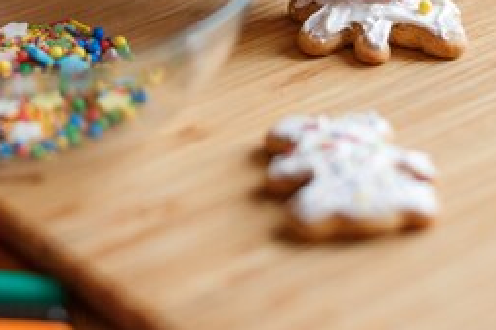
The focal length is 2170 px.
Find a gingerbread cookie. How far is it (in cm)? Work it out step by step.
Position in the image: (377, 22)
Endpoints: (288, 12), (463, 30)
Span in pixels = sqrt((463 - 288)**2 + (30 - 12)**2) = 176 px
Real span ~ 7.1 cm
Distance from the camera = focal length * real span / span in pixels = 2170 * 7.1 / 176 = 87.5 cm
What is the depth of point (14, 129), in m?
0.773
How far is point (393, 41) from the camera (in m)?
0.867
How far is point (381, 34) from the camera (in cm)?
85.9
